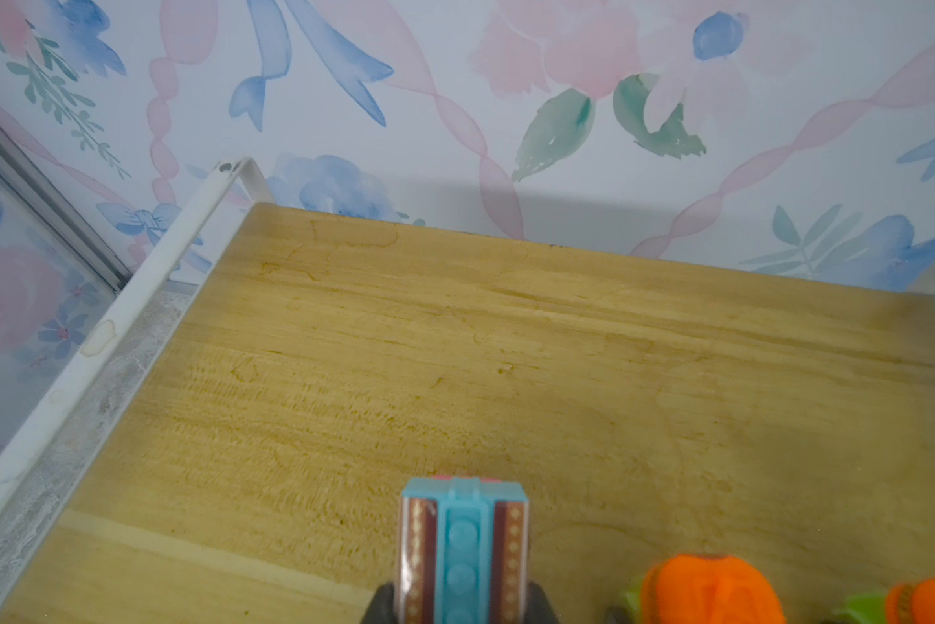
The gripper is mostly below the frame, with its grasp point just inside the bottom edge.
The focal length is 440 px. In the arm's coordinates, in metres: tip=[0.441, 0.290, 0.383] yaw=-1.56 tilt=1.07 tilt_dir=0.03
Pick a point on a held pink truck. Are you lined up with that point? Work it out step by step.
Held pink truck: pixel (460, 544)
Spot straight below the gripper: (451, 609)
Error right in the image ~ 0.002 m
Error up in the image ~ 0.008 m
Image right, in the arm's axes = (cos(yaw), sin(yaw)) = (cos(-1.56), sin(-1.56)) = (0.011, -1.000)
Image up, in the arm's axes = (-sin(yaw), cos(yaw)) = (1.000, 0.011)
Move = error right * image right + error up * image up = 0.002 * (0.011, -1.000) + 0.008 * (1.000, 0.011) = (0.008, -0.002) m
Target = tip + move = (0.441, 0.290) + (0.008, -0.002) = (0.449, 0.288) m
Length of the move = sqrt(0.008**2 + (-0.002)**2) = 0.008 m
Lined up (within 0.02 m)? 0.008 < 0.02, so yes
